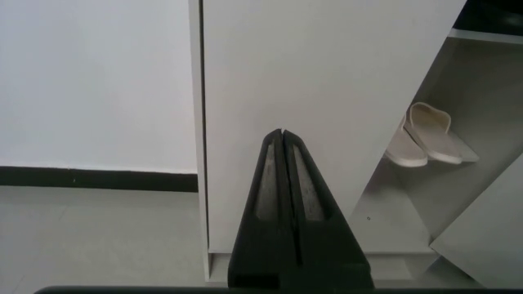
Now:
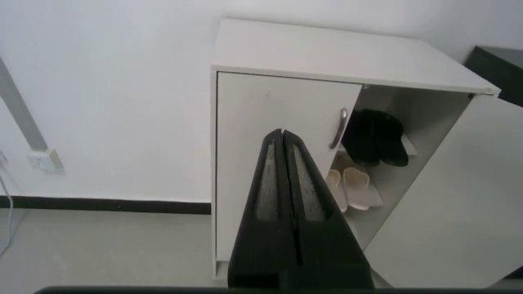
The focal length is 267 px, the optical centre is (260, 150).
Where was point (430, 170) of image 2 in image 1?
out of view
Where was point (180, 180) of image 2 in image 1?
[152, 138]
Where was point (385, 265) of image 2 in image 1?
[482, 262]
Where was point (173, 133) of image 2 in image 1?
[135, 51]
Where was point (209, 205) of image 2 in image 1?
[196, 179]
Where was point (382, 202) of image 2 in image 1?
[476, 156]
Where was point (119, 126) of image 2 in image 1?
[46, 38]
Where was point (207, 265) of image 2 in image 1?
[191, 264]
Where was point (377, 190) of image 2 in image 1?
[462, 140]
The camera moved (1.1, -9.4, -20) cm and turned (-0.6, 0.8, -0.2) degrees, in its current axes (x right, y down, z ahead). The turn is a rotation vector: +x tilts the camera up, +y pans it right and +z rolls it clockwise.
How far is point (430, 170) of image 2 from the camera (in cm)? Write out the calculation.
Same point in image 1: out of view, so can't triangulate
Estimated depth ≈ 38.3 cm
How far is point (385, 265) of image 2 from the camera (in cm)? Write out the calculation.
Same point in image 1: (482, 262)
Lens distortion: small
With the camera's turn undone = (482, 262) rotated by (0.6, -0.8, 0.2) degrees = (474, 258)
Parallax in x = 474 - 385 = 89 px
Pixels from centre = 474 - 260 = 214 px
Depth = (focal length · move right - pixels from centre · move ahead) / parallax = (267 · 1.1 - 214 · (-20)) / 89 = (293.7 - (-4280)) / 89 = 4573.7 / 89 = 51.4 cm
